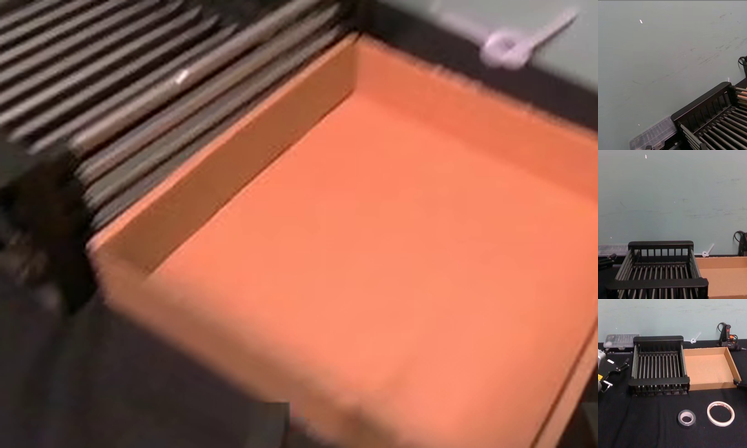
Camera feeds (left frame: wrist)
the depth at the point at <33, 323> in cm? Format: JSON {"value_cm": 33.2}
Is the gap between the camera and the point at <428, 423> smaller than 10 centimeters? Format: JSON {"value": false}
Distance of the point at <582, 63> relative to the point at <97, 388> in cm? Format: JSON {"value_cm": 33.9}
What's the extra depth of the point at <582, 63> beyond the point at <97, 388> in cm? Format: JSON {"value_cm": 13.2}
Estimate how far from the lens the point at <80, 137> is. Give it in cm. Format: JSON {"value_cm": 29.5}
